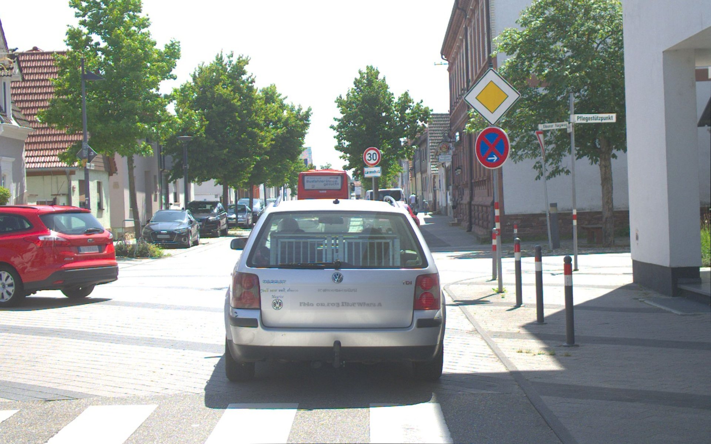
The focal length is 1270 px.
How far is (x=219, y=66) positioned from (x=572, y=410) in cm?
5680

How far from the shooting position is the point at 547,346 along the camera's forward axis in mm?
12152

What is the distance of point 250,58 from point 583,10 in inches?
1297

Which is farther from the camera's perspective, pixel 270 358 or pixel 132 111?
pixel 132 111

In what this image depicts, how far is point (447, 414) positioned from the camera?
873 centimetres

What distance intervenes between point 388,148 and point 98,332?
2598 cm

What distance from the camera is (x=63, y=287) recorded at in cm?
1800

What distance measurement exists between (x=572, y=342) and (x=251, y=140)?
53685 millimetres

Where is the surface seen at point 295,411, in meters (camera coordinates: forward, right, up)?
(8.88, -0.40, -1.35)

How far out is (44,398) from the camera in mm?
9601

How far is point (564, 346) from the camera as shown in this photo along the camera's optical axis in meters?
12.0

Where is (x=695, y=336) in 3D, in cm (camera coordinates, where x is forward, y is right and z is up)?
(1242, 335, -116)

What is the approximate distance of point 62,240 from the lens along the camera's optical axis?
1797 cm

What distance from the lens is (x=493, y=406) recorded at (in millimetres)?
8972

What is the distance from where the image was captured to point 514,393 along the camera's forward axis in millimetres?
9488

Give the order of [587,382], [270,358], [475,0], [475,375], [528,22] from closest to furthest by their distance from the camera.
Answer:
[270,358]
[587,382]
[475,375]
[528,22]
[475,0]

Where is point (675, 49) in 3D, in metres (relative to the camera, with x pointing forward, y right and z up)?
(16.25, 4.13, 2.13)

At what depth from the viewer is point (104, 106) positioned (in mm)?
38902

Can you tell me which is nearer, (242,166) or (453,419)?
(453,419)

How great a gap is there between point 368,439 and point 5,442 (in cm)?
228

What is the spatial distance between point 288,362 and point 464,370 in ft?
7.43

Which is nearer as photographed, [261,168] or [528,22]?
[528,22]

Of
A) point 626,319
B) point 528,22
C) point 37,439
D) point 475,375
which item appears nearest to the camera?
point 37,439
